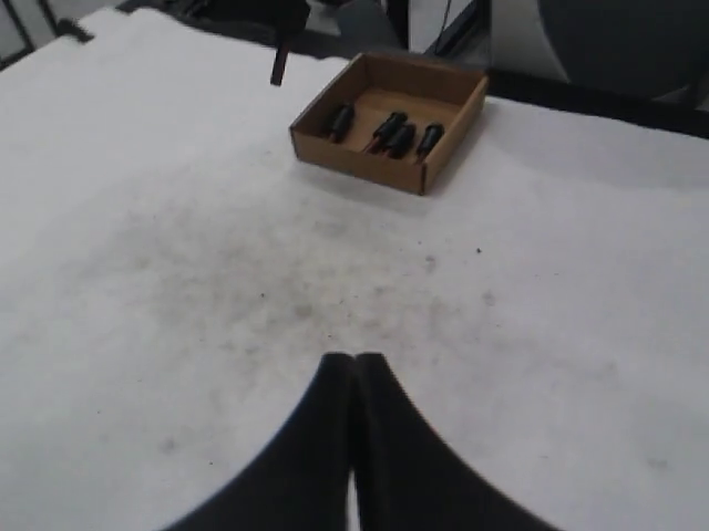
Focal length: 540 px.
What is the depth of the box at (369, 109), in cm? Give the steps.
Physical size ≈ 17.0 cm
Edge pixels: (319, 95), (463, 136)
Size in pixels = √((463 − 319)² + (136 − 95)²) = 150 px
Distance = focal length × physical size / size in pixels = 540 × 17.0 / 150 = 61.2 cm
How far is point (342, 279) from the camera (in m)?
0.490
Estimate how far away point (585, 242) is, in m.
0.489
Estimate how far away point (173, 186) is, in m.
0.608
